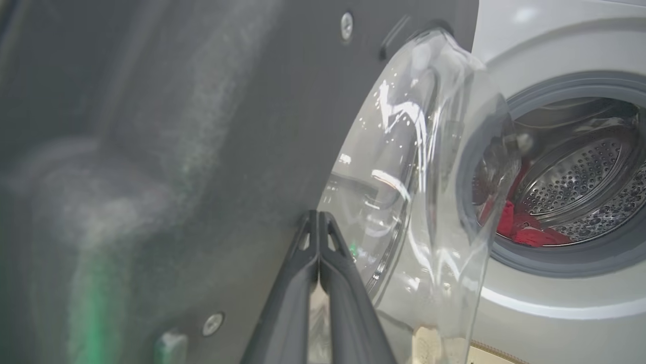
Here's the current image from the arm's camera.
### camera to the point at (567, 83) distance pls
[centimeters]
30.0 cm

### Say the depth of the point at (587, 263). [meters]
0.361 m

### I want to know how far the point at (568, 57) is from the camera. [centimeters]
28.8 cm

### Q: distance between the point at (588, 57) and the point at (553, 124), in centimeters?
10.5 cm

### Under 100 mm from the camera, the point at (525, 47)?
no

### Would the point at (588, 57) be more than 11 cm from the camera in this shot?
yes

